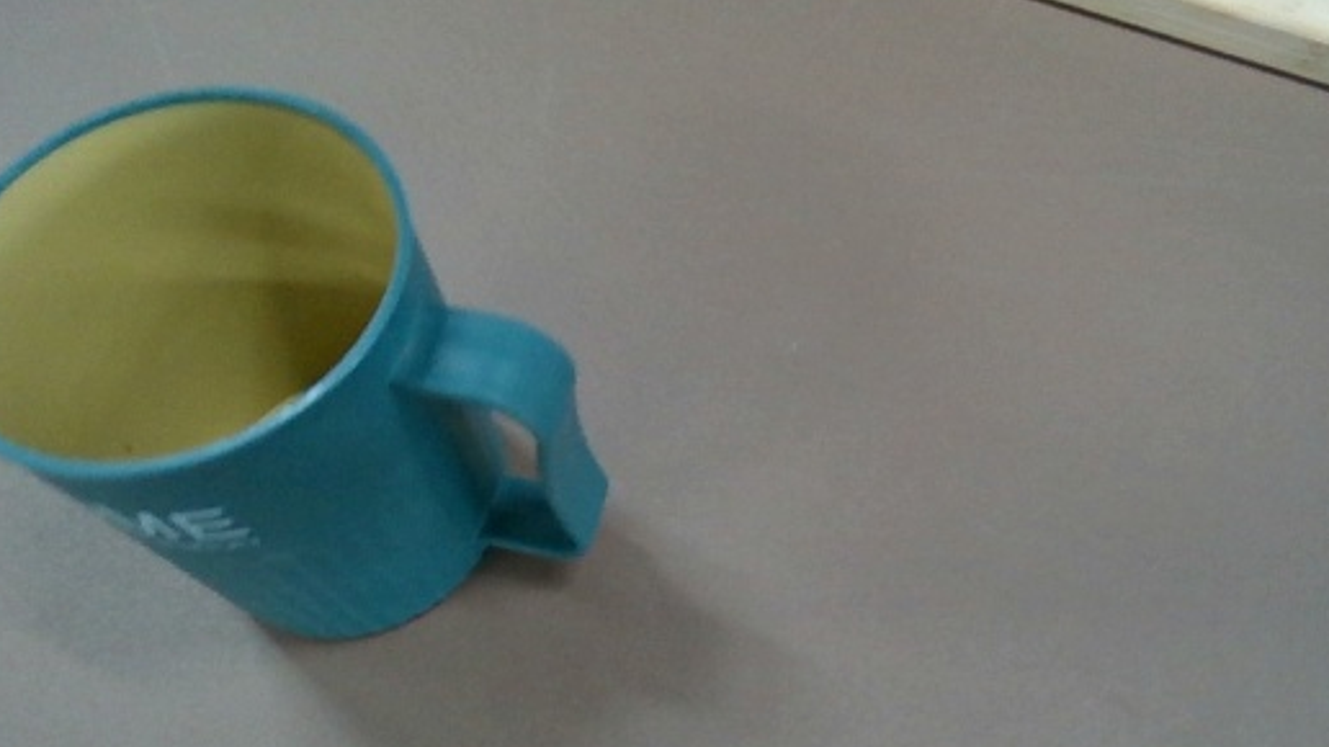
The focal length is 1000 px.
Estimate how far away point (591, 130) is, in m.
0.313
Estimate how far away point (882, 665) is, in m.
0.234
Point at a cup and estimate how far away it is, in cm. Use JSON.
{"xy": [189, 318], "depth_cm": 22.0}
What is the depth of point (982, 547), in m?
0.247
